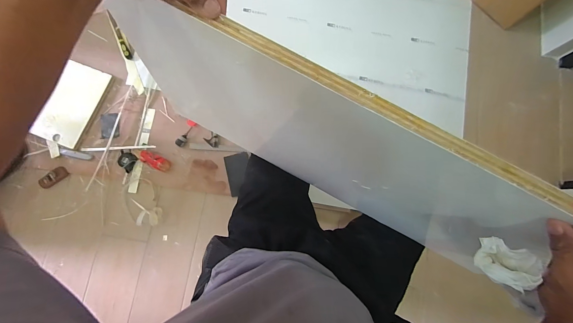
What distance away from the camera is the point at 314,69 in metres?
0.27

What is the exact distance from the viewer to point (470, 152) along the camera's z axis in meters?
0.26

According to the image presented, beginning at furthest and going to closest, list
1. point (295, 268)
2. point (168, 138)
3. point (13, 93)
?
point (168, 138), point (295, 268), point (13, 93)

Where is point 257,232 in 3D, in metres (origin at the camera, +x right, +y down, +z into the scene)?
(-0.061, 0.148, 0.530)

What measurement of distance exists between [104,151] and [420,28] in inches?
64.88

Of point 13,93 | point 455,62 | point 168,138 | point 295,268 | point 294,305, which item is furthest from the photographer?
point 455,62

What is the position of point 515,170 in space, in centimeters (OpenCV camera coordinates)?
(23.6, 1.0, 26.0)

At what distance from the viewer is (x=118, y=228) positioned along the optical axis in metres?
1.10

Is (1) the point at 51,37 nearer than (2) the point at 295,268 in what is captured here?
Yes

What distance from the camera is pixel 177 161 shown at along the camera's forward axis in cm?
114.0

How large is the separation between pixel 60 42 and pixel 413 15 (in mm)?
1525

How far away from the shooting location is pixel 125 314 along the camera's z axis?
1.05 meters

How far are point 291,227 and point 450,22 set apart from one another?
1443 mm

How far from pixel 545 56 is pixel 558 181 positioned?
0.64 m

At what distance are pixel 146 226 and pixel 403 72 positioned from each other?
142.7 centimetres

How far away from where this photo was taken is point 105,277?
110.5cm

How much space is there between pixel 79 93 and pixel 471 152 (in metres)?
1.46

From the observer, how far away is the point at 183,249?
109.5 cm

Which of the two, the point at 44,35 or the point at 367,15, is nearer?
the point at 44,35

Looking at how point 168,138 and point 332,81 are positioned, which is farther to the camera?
point 168,138

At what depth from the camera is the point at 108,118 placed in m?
1.13

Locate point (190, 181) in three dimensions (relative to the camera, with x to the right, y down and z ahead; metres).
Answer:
(-0.431, 0.090, 1.136)

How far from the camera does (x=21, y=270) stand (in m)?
0.19
